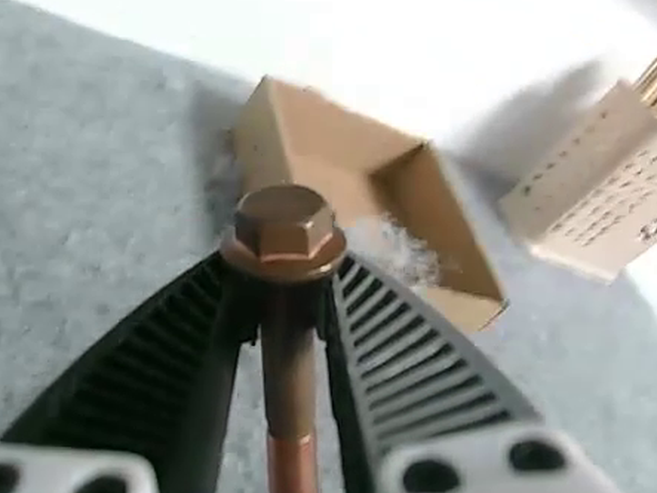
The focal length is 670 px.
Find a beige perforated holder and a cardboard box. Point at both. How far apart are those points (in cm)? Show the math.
Beige perforated holder: at (623, 178), depth ~ 55.1 cm
Cardboard box: at (372, 170), depth ~ 51.9 cm
Gap in the image plane ~ 20.8 cm
Depth gap = 55.1 - 51.9 = 3.2 cm
Total distance = sqrt(gap in the image plane**2 + depth gap**2) = sqrt(20.8**2 + 3.2**2) = 21.0 cm
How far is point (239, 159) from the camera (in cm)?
43.4
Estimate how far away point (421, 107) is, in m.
0.590
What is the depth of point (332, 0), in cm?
49.2
